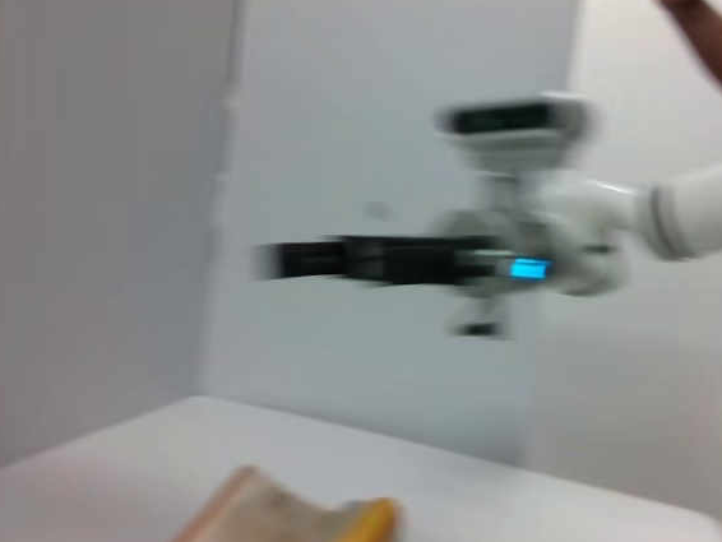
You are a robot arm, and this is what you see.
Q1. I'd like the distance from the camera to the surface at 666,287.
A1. It's 1601 mm away.

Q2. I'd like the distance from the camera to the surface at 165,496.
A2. It's 624 mm away.

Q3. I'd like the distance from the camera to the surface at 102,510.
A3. It's 577 mm away.

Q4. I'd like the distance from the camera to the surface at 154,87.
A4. It's 765 mm away.

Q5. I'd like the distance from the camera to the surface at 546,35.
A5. It's 878 mm away.

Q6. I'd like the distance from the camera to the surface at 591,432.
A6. It's 1595 mm away.

